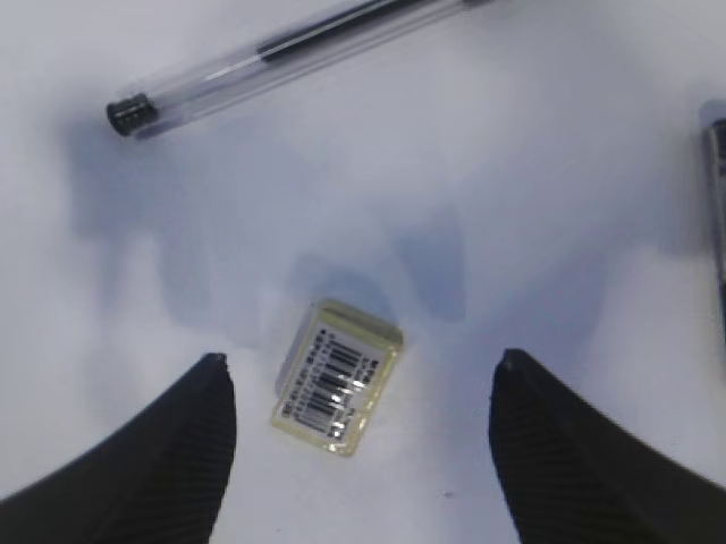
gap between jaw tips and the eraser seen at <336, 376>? My estimate: 10 millimetres.
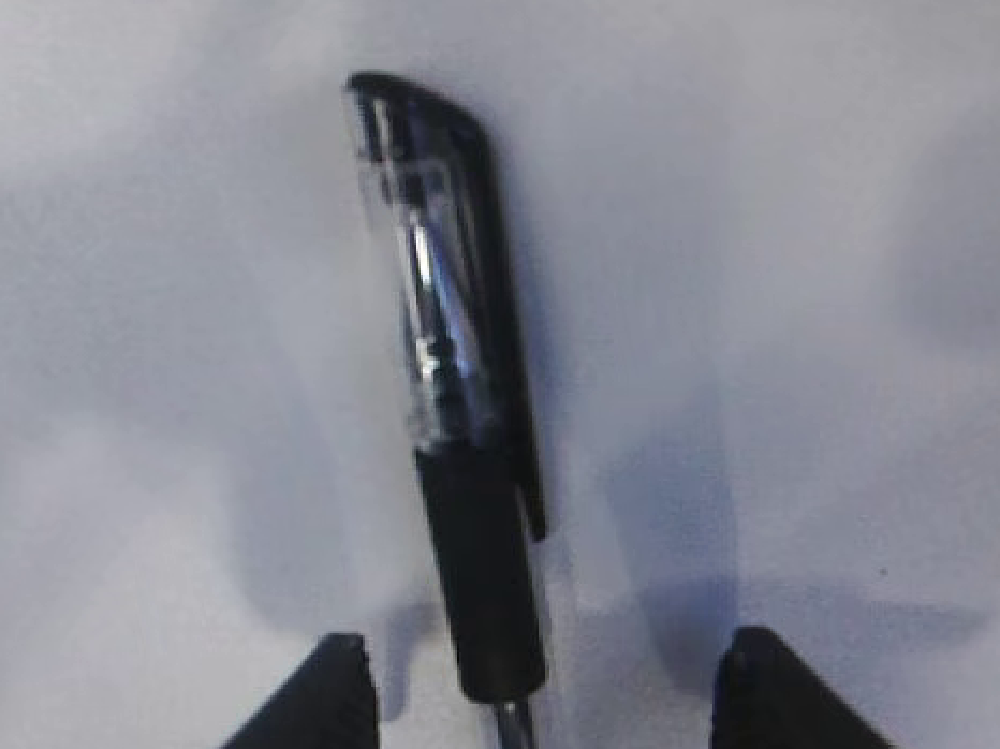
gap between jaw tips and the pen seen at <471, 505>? My estimate: 21 millimetres.
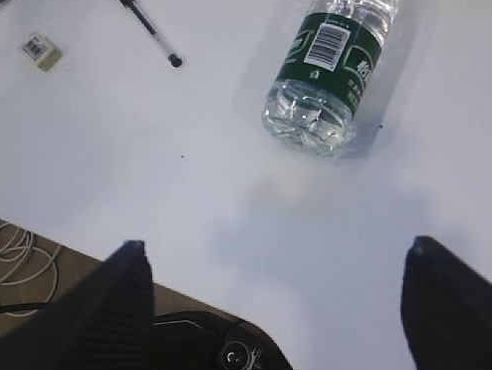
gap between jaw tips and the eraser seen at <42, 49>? My estimate: 395 millimetres.
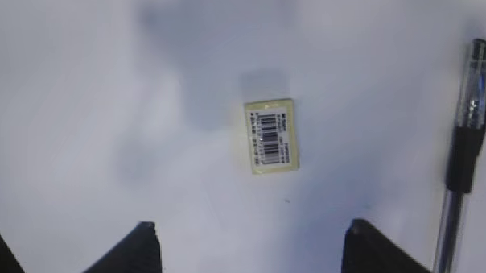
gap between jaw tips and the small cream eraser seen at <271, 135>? My estimate: 78 millimetres.
